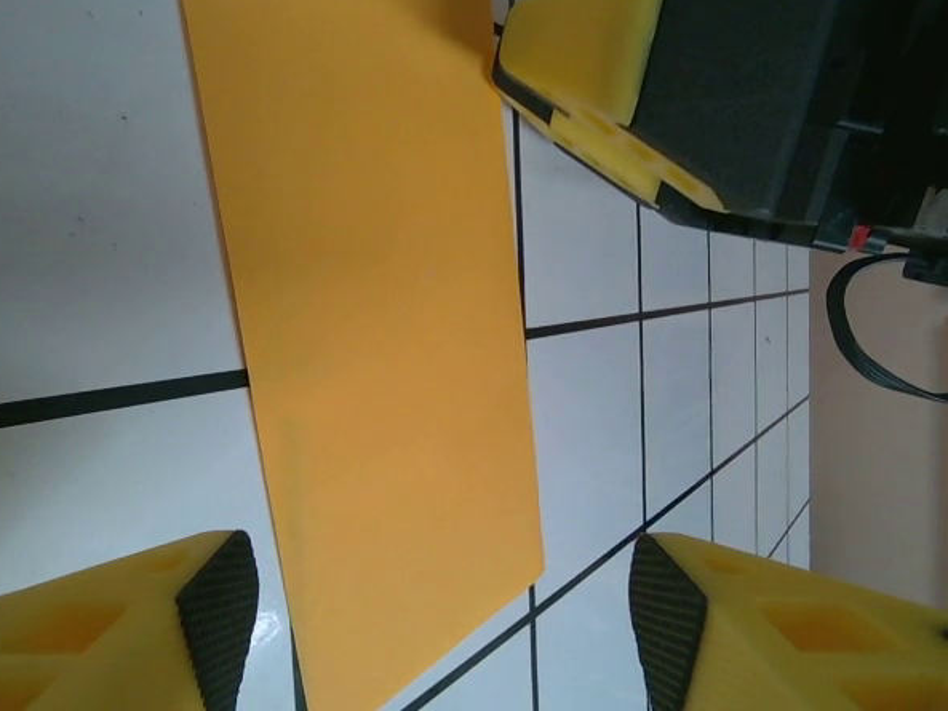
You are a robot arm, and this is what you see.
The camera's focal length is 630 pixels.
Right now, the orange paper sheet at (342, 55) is 12 cm from the gripper tips.
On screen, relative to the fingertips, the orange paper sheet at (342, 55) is higher.
